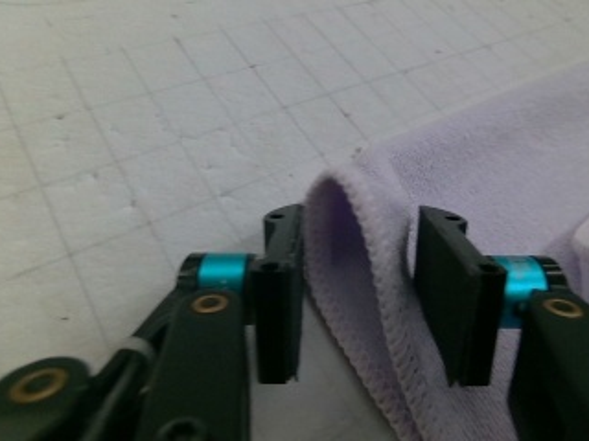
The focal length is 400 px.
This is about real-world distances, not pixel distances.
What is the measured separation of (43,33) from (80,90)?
0.031 metres

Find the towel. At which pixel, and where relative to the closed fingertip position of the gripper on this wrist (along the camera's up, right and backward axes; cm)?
(521,173), offset (2.5, 6.7, -2.9)

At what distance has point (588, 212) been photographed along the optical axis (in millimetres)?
136

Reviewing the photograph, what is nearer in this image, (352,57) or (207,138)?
(207,138)

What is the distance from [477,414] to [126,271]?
90 mm

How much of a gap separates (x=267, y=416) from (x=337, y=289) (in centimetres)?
3.3

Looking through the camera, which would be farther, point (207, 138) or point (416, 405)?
point (207, 138)

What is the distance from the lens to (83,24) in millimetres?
151

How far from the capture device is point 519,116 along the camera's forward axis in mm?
161

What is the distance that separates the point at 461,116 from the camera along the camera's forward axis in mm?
151

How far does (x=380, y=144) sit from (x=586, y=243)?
2.91 inches

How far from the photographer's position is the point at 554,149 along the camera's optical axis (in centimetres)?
15.6

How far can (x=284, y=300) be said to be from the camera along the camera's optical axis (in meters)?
0.070

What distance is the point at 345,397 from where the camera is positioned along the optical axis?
0.307 ft

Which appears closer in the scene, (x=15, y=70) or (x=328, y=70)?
(x=15, y=70)

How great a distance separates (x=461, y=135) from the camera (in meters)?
0.143

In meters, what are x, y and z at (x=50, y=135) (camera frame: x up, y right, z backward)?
(0.025, -0.072, -0.123)

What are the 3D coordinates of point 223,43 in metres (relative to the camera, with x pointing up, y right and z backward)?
(0.070, -0.027, -0.159)
